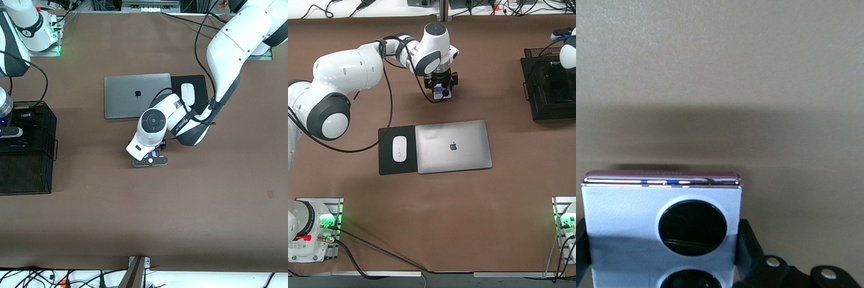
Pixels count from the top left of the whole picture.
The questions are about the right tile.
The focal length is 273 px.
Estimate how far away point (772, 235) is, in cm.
17.5
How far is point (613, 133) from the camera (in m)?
0.158
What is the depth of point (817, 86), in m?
0.158
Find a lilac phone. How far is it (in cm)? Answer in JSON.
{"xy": [663, 227], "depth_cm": 12.6}
